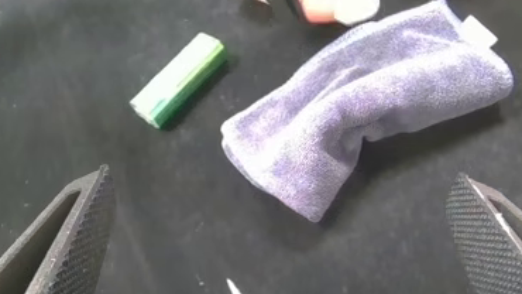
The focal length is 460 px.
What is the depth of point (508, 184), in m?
0.262
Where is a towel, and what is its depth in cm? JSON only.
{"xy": [371, 99], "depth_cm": 26.0}
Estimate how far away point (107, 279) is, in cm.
30.5
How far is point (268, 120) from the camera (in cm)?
29.2
